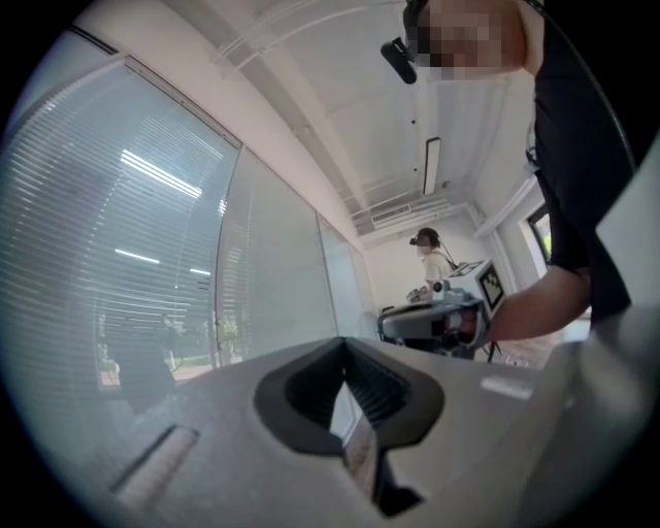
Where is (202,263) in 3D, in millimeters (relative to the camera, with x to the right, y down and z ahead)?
(-530, 16, 523)

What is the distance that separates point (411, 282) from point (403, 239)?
1007 mm

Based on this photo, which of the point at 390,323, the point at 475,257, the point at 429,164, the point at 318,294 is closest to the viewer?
the point at 390,323

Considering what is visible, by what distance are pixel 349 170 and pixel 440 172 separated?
2.086 m

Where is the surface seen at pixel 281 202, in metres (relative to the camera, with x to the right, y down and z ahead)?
(-0.427, -0.464, 1.191)

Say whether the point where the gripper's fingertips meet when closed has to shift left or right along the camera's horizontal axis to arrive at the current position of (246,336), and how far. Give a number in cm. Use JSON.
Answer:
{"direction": "left", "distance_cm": 39.3}

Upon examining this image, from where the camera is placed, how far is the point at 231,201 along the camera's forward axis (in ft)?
2.397

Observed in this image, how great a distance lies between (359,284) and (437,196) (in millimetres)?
2868

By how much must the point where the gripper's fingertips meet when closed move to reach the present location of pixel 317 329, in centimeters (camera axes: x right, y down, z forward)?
(-13.0, 46.9, 98.6)

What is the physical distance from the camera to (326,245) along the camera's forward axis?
176.0cm

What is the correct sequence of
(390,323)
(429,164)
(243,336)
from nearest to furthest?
(390,323) → (243,336) → (429,164)

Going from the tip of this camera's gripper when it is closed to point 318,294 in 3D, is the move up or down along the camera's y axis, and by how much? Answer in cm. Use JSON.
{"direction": "down", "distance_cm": 23.9}

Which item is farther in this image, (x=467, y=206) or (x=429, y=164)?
(x=467, y=206)

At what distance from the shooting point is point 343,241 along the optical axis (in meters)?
2.449

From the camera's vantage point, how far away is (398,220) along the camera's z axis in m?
3.359

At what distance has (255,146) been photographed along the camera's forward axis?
3.375 feet

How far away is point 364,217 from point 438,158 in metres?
2.203

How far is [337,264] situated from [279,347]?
4.176 ft

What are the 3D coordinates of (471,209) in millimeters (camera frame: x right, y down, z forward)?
(3144, -1132, 2766)

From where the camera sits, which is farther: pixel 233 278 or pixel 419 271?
pixel 419 271

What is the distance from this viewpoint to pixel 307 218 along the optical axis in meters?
1.559

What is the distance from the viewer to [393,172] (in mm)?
2778

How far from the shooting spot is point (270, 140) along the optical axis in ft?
4.210

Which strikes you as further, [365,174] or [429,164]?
[365,174]

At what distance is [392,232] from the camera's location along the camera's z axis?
3382 mm

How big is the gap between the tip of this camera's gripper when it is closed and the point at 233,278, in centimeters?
70.7

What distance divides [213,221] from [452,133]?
3610 millimetres
